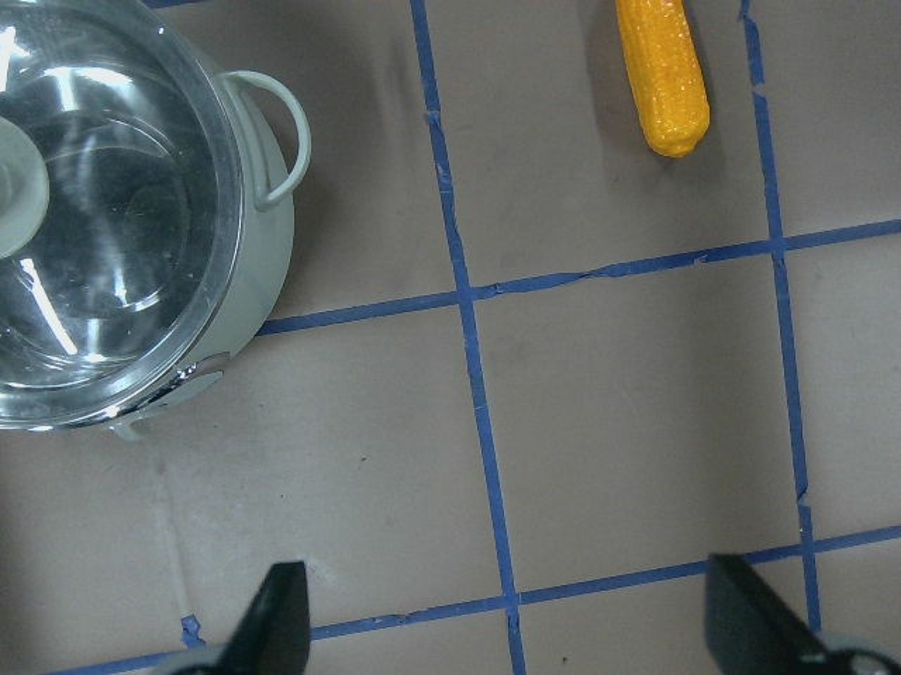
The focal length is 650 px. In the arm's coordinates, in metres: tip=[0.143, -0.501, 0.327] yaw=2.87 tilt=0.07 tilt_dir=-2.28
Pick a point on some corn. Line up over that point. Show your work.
Corn: at (662, 72)
Where the gripper would land: (459, 401)
Gap right in the image ≈ 0.138 m
Gap up in the image ≈ 0.224 m
Image right, in the arm's axes = (cos(yaw), sin(yaw)) = (cos(2.87), sin(2.87)) = (-0.963, 0.268)
Image up, in the arm's axes = (-sin(yaw), cos(yaw)) = (-0.268, -0.963)
Move = gap right × image right + gap up × image up = 0.138 × (-0.963, 0.268) + 0.224 × (-0.268, -0.963) = (-0.193, -0.179) m
New position = tip + move = (0.143, -0.501) + (-0.193, -0.179) = (-0.050, -0.680) m
Length of the move = √((-0.193)² + (-0.179)²) = 0.263 m
Lined up to begin with (within 0.02 m)? 0.263 ≥ 0.02, so no
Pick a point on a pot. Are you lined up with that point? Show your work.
Pot: at (128, 211)
Where the gripper would land: (459, 401)
Gap right in the image ≈ -0.212 m
Gap up in the image ≈ 0.135 m
Image right, in the arm's axes = (cos(yaw), sin(yaw)) = (cos(2.87), sin(2.87)) = (-0.963, 0.268)
Image up, in the arm's axes = (-sin(yaw), cos(yaw)) = (-0.268, -0.963)
Move = gap right × image right + gap up × image up = -0.212 × (-0.963, 0.268) + 0.135 × (-0.268, -0.963) = (0.168, -0.187) m
New position = tip + move = (0.143, -0.501) + (0.168, -0.187) = (0.311, -0.688) m
Length of the move = √(0.168² + (-0.187)²) = 0.251 m
Lined up (within 0.02 m)? 0.251 ≥ 0.02, so no
